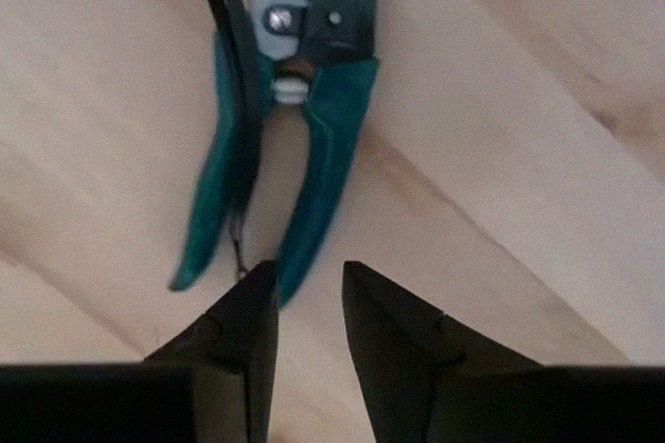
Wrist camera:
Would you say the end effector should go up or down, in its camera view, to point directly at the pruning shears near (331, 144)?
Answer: The gripper should go up.
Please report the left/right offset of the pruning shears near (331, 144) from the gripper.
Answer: Should be 0.8 centimeters right.
